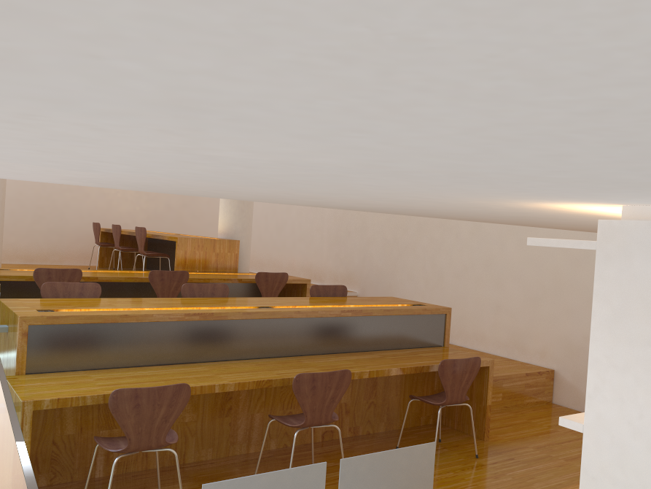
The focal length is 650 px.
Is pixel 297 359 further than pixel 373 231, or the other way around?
pixel 373 231

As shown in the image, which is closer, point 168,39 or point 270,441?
point 168,39

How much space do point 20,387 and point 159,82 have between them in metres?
3.26

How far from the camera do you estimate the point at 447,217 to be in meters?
2.34

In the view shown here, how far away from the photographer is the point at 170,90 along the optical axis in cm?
40

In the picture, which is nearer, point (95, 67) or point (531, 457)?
point (95, 67)

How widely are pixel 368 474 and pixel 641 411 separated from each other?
146 cm

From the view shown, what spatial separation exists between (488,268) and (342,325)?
8.72 feet

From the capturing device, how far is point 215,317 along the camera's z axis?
4.08 meters

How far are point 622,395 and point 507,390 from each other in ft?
15.8

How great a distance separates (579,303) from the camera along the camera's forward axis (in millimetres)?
5840

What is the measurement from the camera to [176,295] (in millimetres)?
6158

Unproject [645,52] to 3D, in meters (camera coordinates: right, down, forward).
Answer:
(0.13, -0.08, 0.26)

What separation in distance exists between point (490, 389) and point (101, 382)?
277 cm

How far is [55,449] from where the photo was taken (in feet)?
11.7

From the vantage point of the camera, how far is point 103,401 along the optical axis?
126 inches

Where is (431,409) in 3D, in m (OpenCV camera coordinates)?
(0.84, 1.31, 5.11)

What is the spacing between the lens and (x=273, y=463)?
4057 mm

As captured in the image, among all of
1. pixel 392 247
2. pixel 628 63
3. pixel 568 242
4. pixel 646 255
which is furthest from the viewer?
pixel 392 247

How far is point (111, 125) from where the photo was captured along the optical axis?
1.90 ft

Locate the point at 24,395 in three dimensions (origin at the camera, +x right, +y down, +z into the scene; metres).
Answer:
(-1.42, 0.71, 3.09)

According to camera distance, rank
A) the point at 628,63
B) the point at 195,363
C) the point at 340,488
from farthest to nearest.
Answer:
the point at 195,363 > the point at 340,488 > the point at 628,63

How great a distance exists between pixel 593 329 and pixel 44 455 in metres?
3.26
